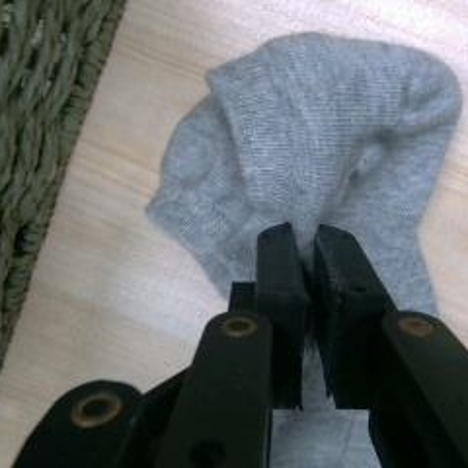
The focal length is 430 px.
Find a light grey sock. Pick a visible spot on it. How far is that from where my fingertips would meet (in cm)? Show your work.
Where the fingertips would meet: pixel (298, 258), depth ≈ 11.2 cm
Light grey sock: pixel (309, 143), depth ≈ 9.5 cm
Forward = object depth - fingertip depth = 9.5 - 11.2 = -1.7 cm
Right of the fingertips ≈ 0.1 cm
Down from the fingertips ≈ -2.7 cm
Total distance = √(forward² + right² + down²) = √((-1.7)² + 0.1² + (-2.7)²) = 3.2 cm
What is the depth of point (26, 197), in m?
0.12
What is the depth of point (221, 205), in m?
0.11
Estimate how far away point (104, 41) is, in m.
0.12
